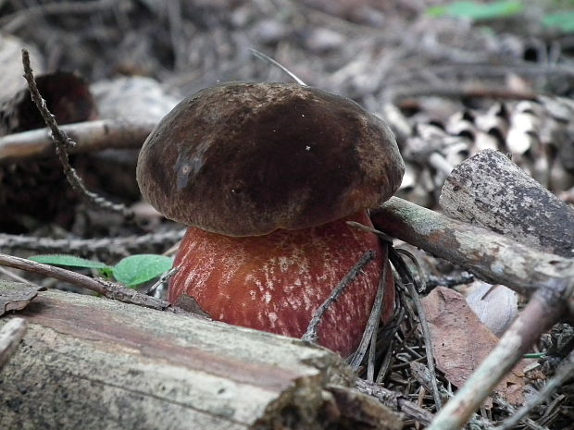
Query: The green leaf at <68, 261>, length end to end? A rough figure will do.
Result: 27 millimetres
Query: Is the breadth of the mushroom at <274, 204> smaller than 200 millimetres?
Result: yes
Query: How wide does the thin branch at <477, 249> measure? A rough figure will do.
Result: 13 millimetres
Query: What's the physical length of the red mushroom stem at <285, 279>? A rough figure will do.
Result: 68 millimetres
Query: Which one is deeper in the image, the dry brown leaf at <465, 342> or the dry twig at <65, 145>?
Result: the dry twig
